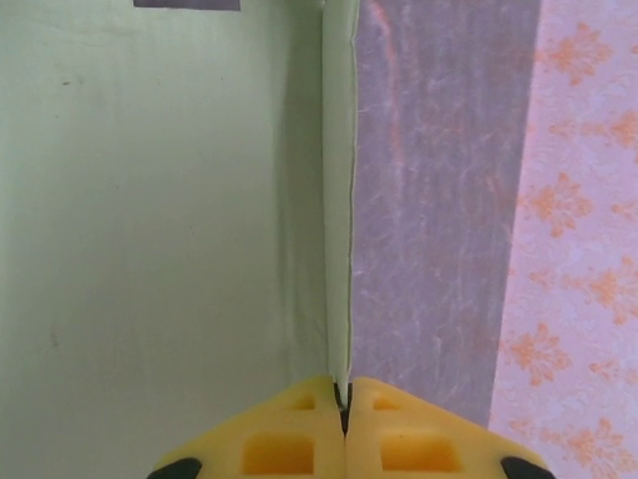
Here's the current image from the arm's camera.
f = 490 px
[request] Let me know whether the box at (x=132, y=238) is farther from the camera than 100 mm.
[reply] Yes
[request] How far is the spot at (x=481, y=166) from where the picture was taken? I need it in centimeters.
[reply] I'd say 37 cm.
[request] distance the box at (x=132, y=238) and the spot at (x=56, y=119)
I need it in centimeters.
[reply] Estimated: 4 cm.
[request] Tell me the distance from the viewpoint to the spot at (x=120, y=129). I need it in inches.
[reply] I'd estimate 6 in.
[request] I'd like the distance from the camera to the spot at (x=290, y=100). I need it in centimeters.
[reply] Roughly 20 cm.
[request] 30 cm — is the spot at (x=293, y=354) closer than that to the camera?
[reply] Yes
